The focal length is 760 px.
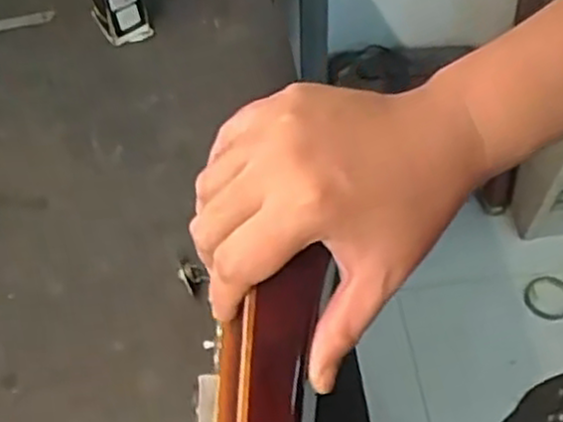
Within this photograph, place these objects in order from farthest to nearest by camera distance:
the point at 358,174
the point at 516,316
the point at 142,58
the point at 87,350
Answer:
the point at 516,316, the point at 142,58, the point at 87,350, the point at 358,174

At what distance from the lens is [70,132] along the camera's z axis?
0.822 metres

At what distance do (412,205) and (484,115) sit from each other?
0.059 meters

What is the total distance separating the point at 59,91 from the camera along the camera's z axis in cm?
85.7

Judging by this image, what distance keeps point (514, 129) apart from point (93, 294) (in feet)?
1.477

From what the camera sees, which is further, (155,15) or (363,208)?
(155,15)

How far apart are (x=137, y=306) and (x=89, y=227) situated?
99mm

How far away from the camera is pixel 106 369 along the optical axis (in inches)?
26.39

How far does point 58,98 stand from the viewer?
2.802 ft

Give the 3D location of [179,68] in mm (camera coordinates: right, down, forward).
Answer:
(-119, -166, 868)

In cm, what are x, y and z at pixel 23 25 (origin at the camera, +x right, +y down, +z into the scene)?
(-31.4, -22.6, 89.4)

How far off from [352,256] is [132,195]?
1.467ft

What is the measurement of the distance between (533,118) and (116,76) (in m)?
0.583

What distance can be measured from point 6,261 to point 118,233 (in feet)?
0.360

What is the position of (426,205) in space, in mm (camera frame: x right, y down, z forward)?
(70, -3, 373)

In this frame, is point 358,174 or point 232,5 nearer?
point 358,174

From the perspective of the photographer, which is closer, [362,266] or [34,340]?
[362,266]

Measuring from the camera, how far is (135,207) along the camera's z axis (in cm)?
76.0

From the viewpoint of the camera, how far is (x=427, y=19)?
1456 mm

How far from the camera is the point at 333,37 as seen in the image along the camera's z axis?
1.460m

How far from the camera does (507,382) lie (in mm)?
1510

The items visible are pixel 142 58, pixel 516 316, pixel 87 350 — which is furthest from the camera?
pixel 516 316

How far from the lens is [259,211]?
35.6cm
